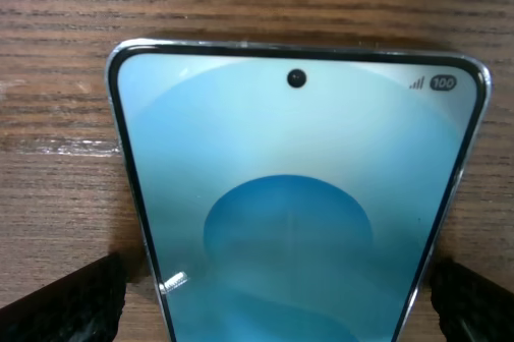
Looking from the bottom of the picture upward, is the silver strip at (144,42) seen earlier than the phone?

no

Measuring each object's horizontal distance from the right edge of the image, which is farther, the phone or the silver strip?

the silver strip

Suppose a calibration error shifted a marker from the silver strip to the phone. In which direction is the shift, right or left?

right

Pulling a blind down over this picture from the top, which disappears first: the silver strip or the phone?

the silver strip

